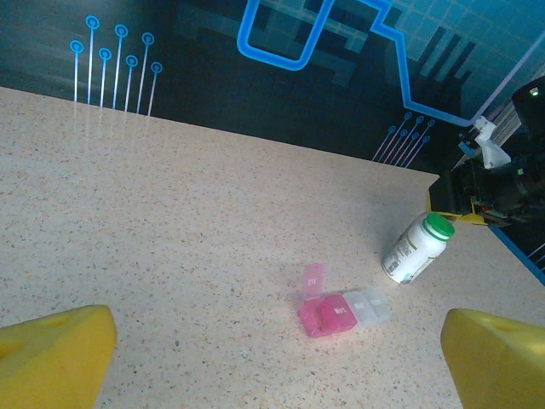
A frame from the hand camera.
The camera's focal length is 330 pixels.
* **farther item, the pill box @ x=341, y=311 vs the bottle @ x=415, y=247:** bottle
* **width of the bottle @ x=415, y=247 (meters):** 0.052
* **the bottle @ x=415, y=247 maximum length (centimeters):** 11.3
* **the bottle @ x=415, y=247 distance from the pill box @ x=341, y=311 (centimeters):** 15.1
